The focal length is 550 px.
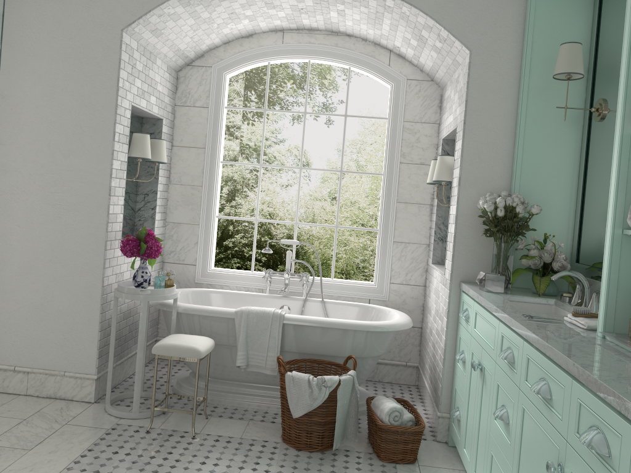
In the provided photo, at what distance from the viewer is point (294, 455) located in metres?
3.45

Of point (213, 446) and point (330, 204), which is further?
point (330, 204)

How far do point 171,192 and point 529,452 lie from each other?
12.9 feet

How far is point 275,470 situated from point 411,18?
3215 mm

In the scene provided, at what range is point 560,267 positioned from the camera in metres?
3.39

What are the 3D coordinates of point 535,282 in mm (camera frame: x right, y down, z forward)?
(1339, 423, 3327)

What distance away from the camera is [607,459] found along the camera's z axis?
155cm

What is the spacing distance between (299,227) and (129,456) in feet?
23.4

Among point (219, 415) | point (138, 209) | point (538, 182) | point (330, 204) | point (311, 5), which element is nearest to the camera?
point (538, 182)

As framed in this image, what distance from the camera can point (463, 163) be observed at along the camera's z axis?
3.81 metres

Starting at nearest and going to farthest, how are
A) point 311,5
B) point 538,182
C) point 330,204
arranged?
point 538,182
point 311,5
point 330,204

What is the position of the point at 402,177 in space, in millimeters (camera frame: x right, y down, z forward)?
(798, -331, 5035)

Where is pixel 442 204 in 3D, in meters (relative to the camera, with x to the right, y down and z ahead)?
(1.05, -0.08, 4.53)

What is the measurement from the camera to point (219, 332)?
4127 millimetres

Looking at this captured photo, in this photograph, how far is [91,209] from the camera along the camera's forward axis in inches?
158

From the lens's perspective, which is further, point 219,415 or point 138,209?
point 138,209

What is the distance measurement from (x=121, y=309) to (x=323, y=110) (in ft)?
21.8

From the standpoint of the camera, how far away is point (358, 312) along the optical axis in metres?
4.77

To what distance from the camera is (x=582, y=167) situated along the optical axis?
143 inches

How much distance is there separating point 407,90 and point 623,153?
117 inches

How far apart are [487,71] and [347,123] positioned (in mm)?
6428

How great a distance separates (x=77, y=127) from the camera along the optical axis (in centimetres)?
402

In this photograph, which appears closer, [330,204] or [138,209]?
[138,209]
